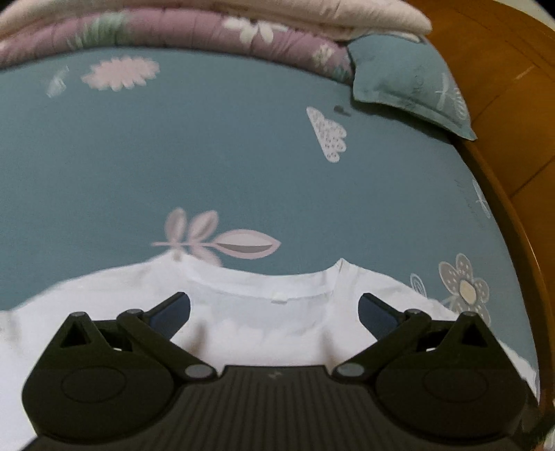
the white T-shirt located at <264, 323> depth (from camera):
19.4 cm.
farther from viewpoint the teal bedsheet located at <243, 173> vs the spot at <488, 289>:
The spot at <488, 289>.
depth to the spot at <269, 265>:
22.0 cm.
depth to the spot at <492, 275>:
33.5 cm.
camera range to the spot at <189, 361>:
6.2 cm.
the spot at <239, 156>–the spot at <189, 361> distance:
24.3 cm.
